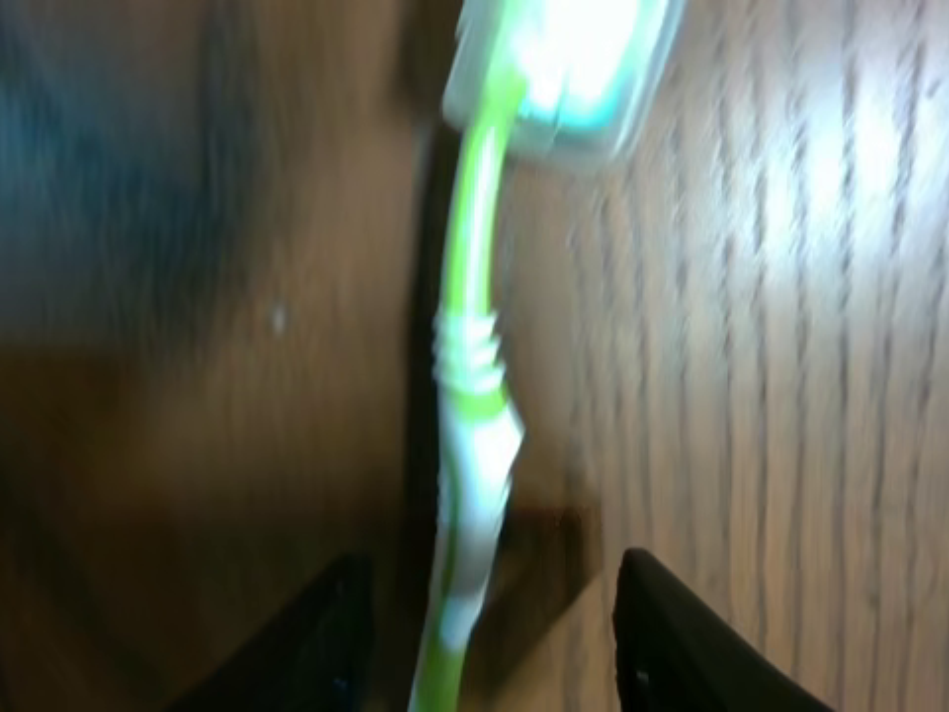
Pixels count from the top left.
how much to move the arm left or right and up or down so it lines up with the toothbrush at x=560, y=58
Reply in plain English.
Approximately 1.0 centimetres right and 7.1 centimetres up.
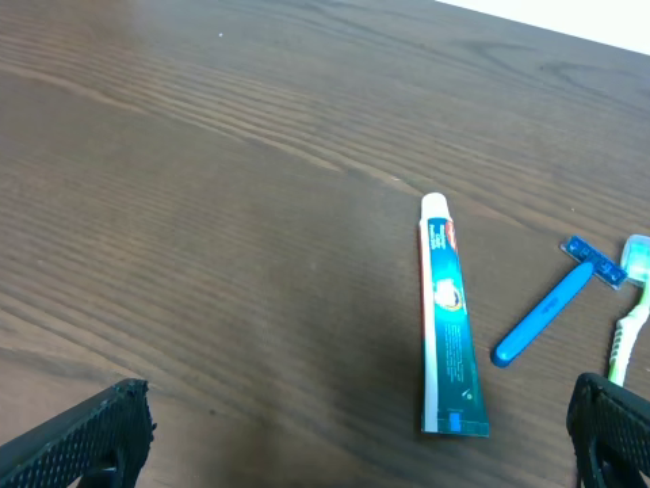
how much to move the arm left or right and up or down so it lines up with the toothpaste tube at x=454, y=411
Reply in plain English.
Approximately 5.0 centimetres right and 9.1 centimetres down.
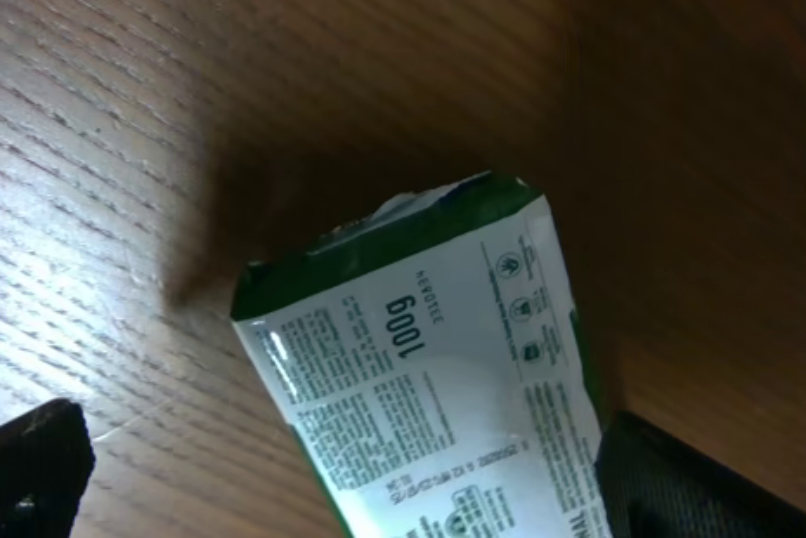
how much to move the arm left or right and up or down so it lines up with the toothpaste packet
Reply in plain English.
Approximately 1.2 centimetres right and 1.9 centimetres up.
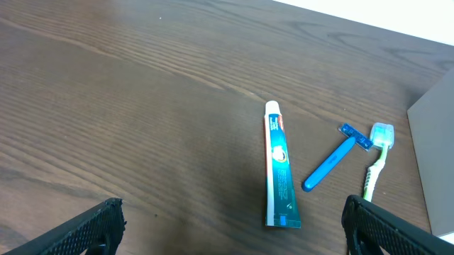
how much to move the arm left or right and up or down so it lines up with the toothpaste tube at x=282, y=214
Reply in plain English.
Approximately 5.0 centimetres right and 9.1 centimetres down.
